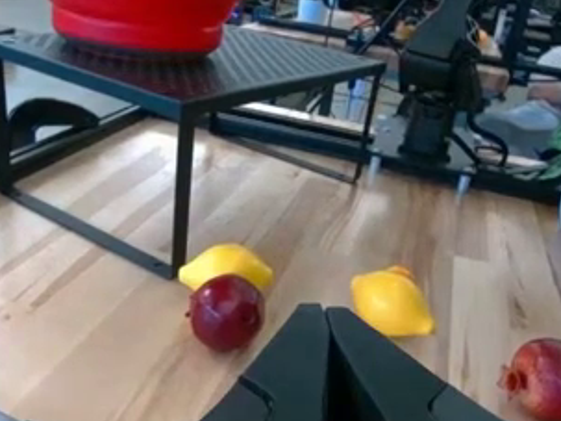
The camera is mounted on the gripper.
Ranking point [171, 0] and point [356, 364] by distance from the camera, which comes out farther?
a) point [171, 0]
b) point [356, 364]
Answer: a)
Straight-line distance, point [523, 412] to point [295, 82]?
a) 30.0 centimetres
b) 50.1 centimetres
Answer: a)
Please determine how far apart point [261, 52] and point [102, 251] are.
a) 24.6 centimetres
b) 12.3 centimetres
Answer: a)
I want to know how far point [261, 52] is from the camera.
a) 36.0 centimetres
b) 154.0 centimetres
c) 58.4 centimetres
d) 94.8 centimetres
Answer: c)
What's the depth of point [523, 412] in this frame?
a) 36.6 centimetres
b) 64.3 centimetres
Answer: a)
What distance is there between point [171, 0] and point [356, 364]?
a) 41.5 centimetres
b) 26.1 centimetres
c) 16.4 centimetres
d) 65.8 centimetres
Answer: a)
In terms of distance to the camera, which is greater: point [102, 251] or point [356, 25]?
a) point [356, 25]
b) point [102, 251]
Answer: a)
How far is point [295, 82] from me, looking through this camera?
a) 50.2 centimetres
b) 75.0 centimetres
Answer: a)
